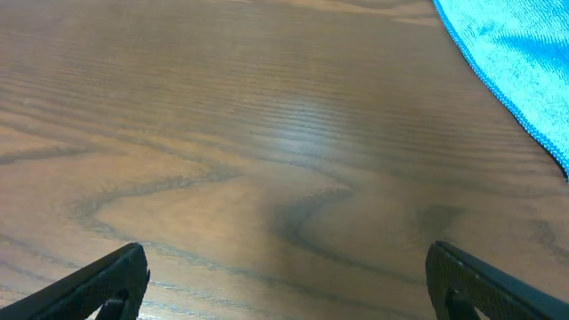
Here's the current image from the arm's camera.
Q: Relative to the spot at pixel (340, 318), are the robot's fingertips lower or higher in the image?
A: Higher
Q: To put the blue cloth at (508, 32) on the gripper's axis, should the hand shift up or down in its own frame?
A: Up
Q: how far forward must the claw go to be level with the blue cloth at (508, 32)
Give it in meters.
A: 0.208m
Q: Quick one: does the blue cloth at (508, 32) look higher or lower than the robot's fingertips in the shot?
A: Higher
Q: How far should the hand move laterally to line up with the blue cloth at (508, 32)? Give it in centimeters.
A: Right by 20.1cm
